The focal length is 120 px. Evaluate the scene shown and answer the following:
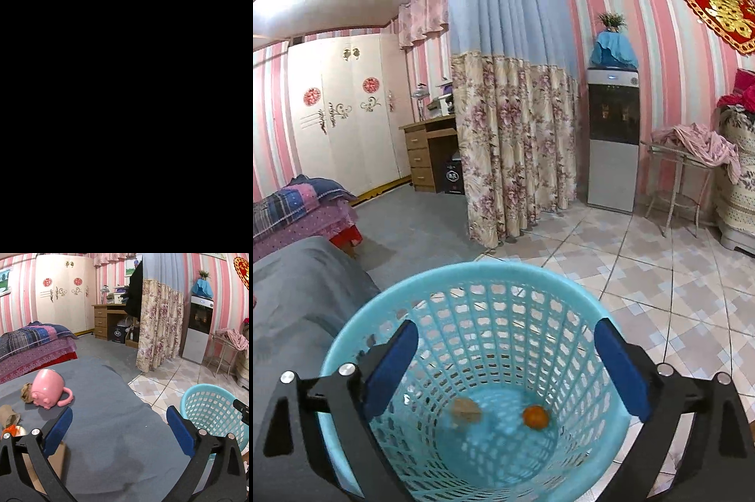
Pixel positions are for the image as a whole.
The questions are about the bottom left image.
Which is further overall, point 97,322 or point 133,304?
point 97,322

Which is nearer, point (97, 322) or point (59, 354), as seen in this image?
point (59, 354)

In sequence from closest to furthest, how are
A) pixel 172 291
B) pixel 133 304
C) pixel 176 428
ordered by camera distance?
pixel 176 428
pixel 172 291
pixel 133 304

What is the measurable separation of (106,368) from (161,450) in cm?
28.1

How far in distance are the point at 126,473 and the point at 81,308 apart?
299.2 cm

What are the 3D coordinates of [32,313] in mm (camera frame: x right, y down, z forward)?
(-2158, -1504, 1828)

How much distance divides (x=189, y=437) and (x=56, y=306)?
274.0cm

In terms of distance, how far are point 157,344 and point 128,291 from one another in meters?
0.970

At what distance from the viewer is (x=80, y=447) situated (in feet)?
0.550

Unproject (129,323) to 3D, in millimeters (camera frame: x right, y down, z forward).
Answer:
(92, -974, 1967)

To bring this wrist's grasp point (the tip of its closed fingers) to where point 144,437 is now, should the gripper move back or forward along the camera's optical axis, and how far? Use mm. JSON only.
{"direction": "forward", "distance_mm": 61}

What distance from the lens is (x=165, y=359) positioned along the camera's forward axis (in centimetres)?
161.5

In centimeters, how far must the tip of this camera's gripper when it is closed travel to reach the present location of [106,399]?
14.4

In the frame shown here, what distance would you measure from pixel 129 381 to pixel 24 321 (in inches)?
109.65

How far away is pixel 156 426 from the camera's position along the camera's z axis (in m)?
0.213

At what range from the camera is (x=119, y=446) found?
17.7 cm

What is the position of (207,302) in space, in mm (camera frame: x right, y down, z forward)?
(1168, -1010, 1073)

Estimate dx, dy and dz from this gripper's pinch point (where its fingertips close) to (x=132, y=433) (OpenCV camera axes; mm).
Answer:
(22, 70, 69)

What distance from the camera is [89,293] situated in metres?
2.287

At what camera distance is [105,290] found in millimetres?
1895

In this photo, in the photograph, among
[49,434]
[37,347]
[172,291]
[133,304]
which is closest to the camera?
[49,434]

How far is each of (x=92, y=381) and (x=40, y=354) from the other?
92.6cm

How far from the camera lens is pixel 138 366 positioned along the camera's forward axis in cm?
120.9

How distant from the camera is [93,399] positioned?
0.265 metres

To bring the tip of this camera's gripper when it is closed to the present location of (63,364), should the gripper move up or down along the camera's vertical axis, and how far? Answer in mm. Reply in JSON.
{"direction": "up", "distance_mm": 78}

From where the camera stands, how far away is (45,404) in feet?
0.695
